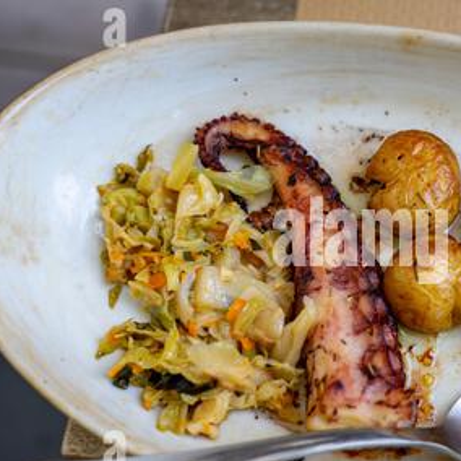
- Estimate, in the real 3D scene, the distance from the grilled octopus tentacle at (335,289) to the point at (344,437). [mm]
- Roughly 55 mm.
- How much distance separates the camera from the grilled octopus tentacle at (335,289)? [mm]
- Roughly 383 mm.
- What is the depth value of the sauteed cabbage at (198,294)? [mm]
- Roughly 387 mm.
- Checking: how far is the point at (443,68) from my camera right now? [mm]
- Roughly 426 mm.
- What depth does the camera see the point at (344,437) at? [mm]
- Roughly 349 mm.
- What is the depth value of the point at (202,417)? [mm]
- Roughly 368 mm.
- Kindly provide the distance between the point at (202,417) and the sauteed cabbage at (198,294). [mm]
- Roughly 43 mm.
